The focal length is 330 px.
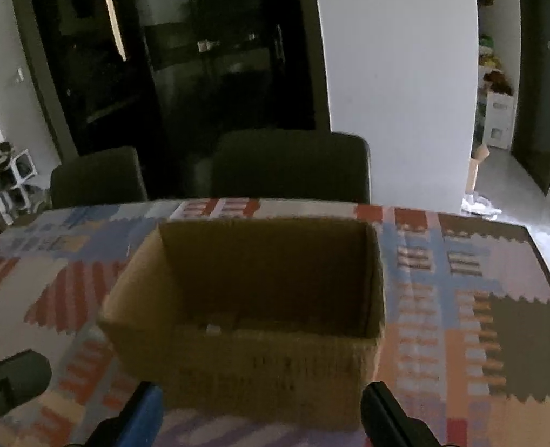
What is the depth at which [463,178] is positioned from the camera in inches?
51.02

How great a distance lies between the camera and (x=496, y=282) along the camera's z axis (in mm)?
425

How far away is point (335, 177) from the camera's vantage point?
69.0 centimetres

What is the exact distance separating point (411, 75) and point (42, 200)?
6.823 ft

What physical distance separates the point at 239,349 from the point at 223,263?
0.162 meters

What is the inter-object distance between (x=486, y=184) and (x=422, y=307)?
2.380 meters

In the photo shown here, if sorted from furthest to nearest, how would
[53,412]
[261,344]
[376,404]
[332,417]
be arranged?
[53,412], [332,417], [261,344], [376,404]

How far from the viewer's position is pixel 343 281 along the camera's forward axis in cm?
35.1

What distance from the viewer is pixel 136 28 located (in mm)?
1314

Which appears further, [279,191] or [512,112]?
[512,112]

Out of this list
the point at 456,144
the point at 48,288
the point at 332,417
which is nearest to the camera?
the point at 332,417

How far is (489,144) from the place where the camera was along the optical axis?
2896 mm

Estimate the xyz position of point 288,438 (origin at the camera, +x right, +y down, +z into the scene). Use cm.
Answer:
(1.6, 21.0, 28.0)

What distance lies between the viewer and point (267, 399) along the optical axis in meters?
0.261

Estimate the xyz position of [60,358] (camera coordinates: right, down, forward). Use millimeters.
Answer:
(-324, 185, 393)

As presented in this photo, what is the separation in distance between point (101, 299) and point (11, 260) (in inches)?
17.79

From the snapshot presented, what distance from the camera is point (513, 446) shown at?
8.73 inches

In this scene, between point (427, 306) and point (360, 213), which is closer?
point (427, 306)

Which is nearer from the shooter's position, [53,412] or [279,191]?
[53,412]

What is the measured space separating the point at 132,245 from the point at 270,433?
0.473 metres

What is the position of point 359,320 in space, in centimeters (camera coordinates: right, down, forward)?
(9.9, 11.0, 36.8)

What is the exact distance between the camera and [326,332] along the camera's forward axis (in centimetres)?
37.7

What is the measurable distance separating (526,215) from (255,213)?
2153 millimetres
